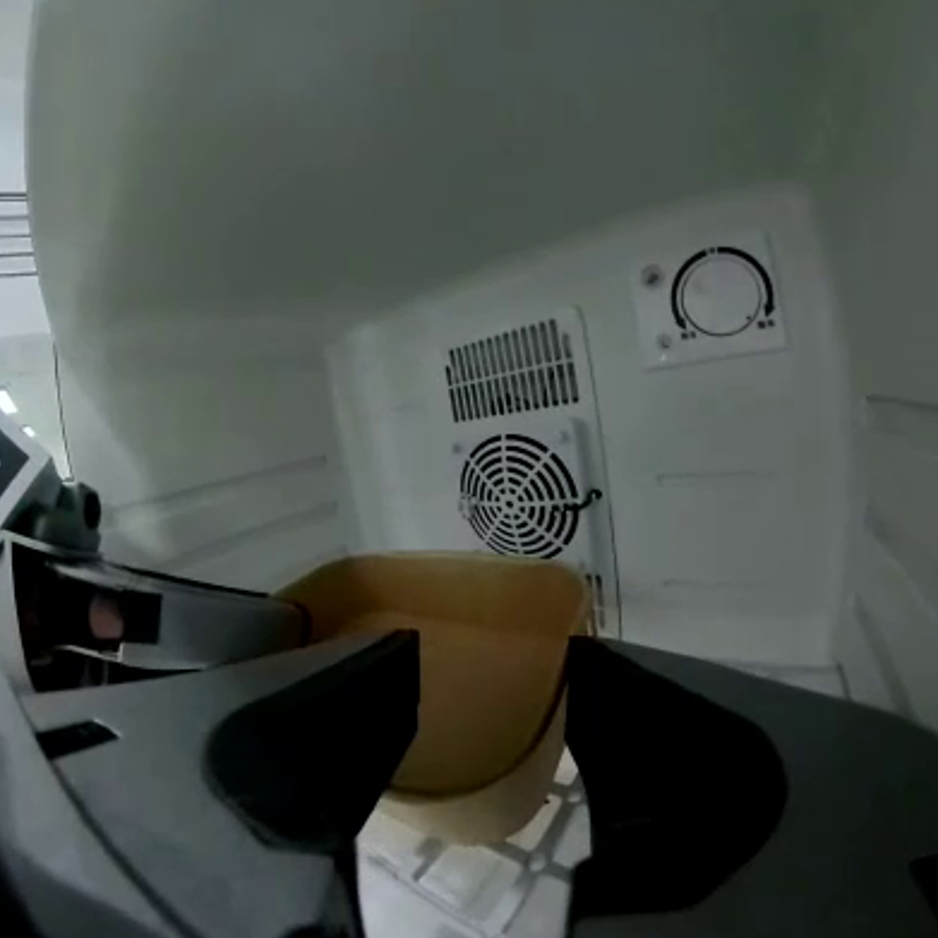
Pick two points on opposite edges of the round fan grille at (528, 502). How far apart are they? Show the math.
Actual size ≈ 7.9 cm
Opposite edges: (463, 466), (576, 528)
Size in pixels = √((576 - 463)² + (528 - 466)²) = 129 px
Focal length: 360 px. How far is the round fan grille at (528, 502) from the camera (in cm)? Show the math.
Depth = focal length · actual size / size in pixels = 360 · 7.9 / 129 = 22.0 cm
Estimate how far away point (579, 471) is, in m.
0.188
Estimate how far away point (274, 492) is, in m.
0.258
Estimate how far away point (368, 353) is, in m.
0.269
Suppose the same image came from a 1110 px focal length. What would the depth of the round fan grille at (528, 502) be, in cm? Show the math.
Depth = focal length · actual size / size in pixels = 1110 · 7.9 / 129 = 68.0 cm
